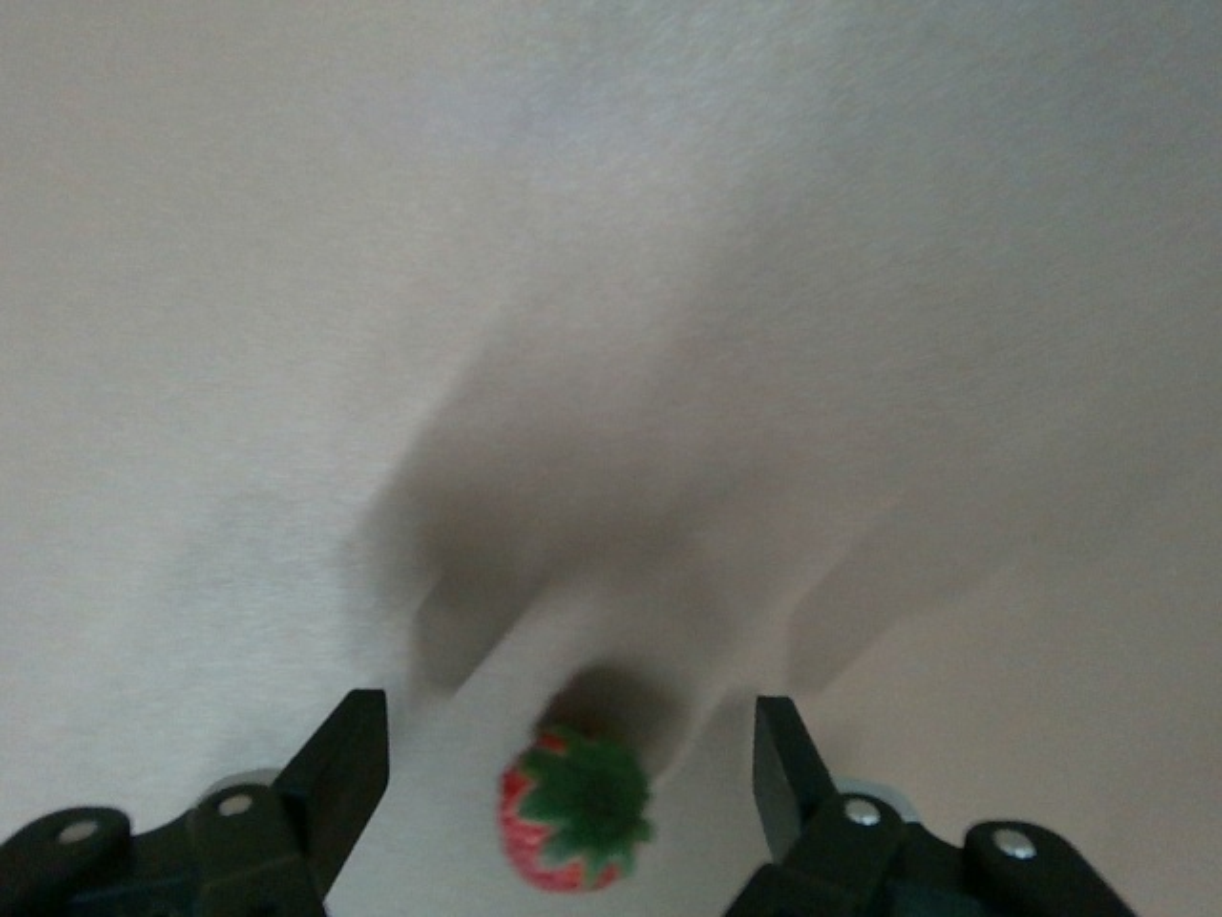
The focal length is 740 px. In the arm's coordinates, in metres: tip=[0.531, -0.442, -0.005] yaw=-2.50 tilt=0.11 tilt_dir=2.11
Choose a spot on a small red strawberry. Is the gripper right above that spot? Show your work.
Small red strawberry: at (575, 791)
Going straight down, the gripper lands at: (570, 746)
Error right in the picture ≈ 0.001 m
Error up in the picture ≈ 0.000 m
Picture right, in the arm's axes = (cos(yaw), sin(yaw)) = (cos(-2.50), sin(-2.50)) = (-0.801, -0.598)
Picture up, in the arm's axes = (-sin(yaw), cos(yaw)) = (0.598, -0.801)
Move = error right * picture right + error up * picture up = 0.001 * (-0.801, -0.598) + 0.000 * (0.598, -0.801) = (-0.001, -0.001) m
Target = tip + move = (0.531, -0.442) + (-0.001, -0.001) = (0.530, -0.443) m
Length of the move = sqrt((-0.001)^2 + (-0.001)^2) = 0.001 m
Lined up (within 0.02 m)? 0.001 < 0.02, so yes
